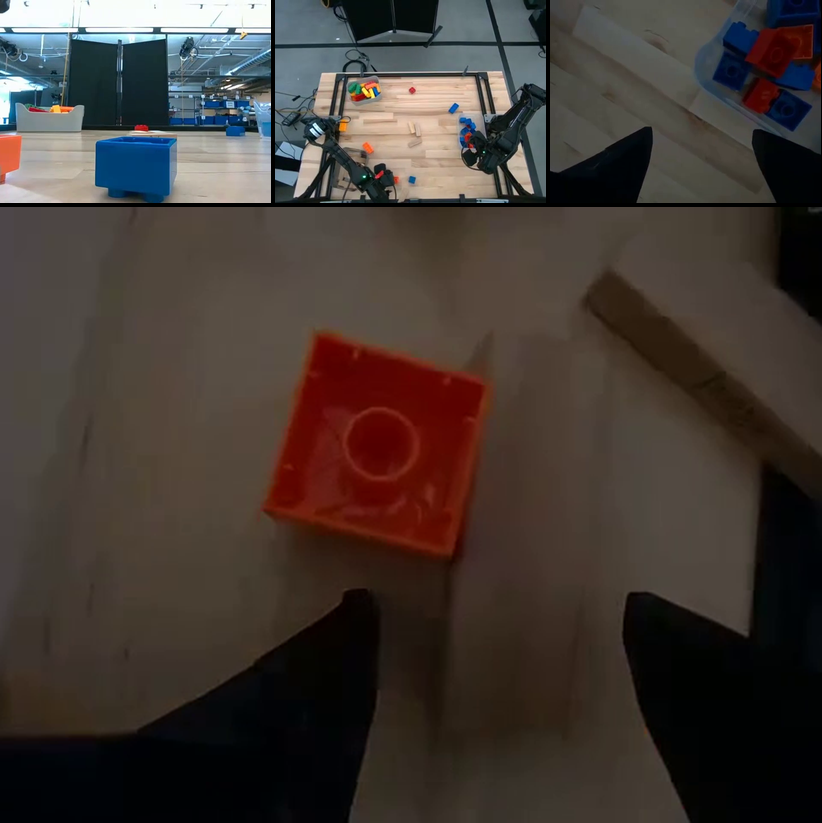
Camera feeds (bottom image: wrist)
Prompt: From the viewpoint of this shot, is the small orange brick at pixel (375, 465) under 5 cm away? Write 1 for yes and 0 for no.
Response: 0

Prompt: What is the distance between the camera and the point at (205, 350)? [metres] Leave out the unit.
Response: 0.117

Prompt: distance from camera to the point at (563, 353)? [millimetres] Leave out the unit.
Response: 122

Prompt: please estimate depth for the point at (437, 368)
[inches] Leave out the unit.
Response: 3.7

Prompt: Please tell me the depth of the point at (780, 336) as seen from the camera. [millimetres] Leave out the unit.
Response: 116

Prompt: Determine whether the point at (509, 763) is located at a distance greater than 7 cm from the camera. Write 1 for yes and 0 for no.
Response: 1

